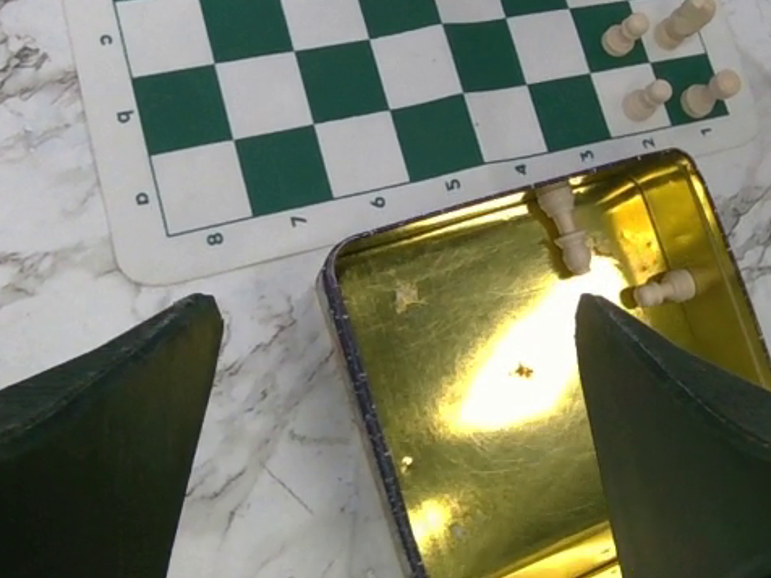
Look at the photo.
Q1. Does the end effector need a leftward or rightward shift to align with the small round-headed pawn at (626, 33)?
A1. right

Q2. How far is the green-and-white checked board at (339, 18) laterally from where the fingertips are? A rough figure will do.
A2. 3 cm left

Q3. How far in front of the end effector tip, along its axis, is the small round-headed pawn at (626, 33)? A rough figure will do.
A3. 22 cm

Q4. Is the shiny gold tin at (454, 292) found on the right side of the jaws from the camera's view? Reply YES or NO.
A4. YES

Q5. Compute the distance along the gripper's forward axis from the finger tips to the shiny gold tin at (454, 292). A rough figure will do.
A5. 10 cm

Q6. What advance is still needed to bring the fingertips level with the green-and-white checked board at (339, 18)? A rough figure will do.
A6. 21 cm

